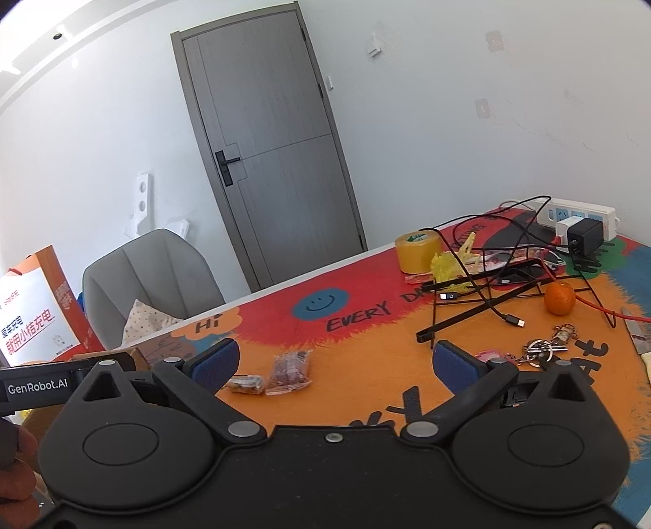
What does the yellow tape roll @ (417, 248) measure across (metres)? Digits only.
0.072
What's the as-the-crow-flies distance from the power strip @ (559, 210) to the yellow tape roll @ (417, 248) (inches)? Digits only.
11.5
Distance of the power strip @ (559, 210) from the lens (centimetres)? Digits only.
43.5
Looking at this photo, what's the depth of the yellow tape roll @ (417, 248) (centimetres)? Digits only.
47.0
